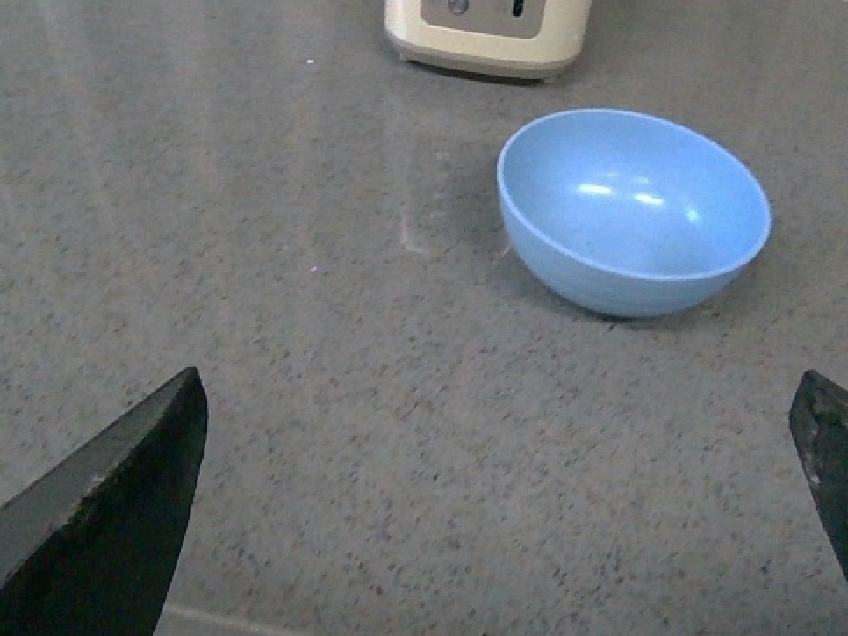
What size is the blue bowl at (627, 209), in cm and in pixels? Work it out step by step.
True size ≈ 13.0 cm
Opposite edges: (503, 213), (769, 213)
Size in pixels = 769 - 503 = 266 px
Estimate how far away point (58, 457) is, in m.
0.277
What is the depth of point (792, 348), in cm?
34.5
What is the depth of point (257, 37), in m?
0.563
